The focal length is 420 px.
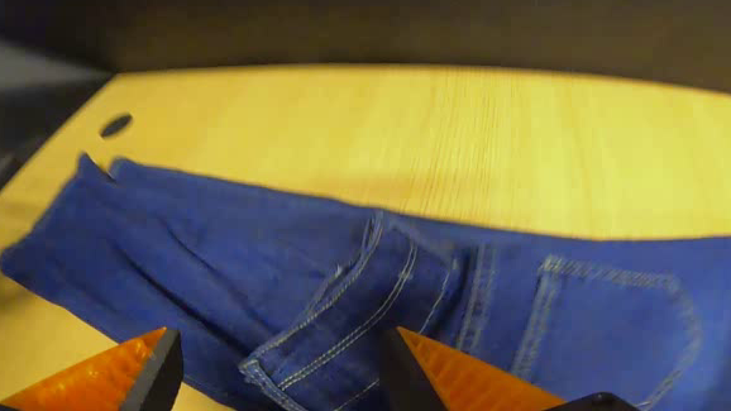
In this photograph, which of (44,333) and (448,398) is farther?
(44,333)

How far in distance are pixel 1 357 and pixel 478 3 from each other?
0.559 m

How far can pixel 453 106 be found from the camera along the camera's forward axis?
14.55 inches

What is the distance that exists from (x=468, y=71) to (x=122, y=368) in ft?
1.353

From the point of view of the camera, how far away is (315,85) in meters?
0.423

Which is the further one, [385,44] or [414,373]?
[385,44]

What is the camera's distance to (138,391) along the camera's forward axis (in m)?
0.091

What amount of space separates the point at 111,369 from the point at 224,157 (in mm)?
303

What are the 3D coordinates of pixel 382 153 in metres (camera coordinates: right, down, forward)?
(0.015, -0.050, 0.345)

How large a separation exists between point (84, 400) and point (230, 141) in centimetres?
34.4

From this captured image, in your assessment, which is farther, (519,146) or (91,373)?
(519,146)

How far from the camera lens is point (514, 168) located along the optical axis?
0.316 meters

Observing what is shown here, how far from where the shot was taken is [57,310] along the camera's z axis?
10.79 inches

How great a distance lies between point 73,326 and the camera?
0.858 ft

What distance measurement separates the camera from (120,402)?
0.273ft

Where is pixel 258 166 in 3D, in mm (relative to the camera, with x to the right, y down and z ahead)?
(-97, -40, 356)

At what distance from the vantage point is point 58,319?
0.267m
